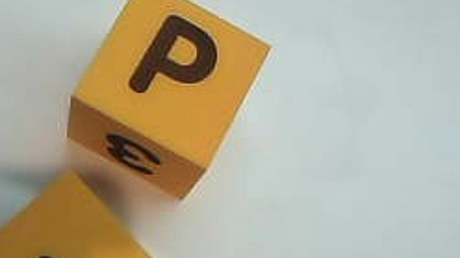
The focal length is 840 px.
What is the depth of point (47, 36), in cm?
32.6
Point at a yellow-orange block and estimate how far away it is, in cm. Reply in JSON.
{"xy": [162, 91], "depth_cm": 27.5}
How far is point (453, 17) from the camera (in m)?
0.36
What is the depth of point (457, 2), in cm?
35.8
